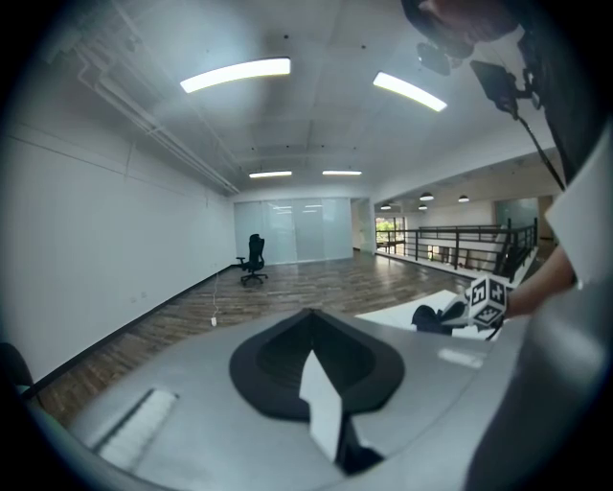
* **sensor-to-spot at pixel x=322, y=280 distance:** 9.4 ft
* **spatial distance the spot at pixel x=251, y=216 to the spot at pixel x=345, y=207:** 10.1 ft
* **the spot at pixel x=364, y=175 depth:** 15.4 ft
* **proximity winner the spot at pixel x=251, y=216 vs the spot at pixel x=397, y=315:** the spot at pixel x=397, y=315
* **straight-line distance the spot at pixel x=420, y=143 to the spot at pixel x=364, y=175:** 7.5 ft
* **lens-to-spot at pixel x=345, y=207 distance:** 15.4 ft
* **viewer distance to the spot at pixel x=350, y=201:** 15.5 ft
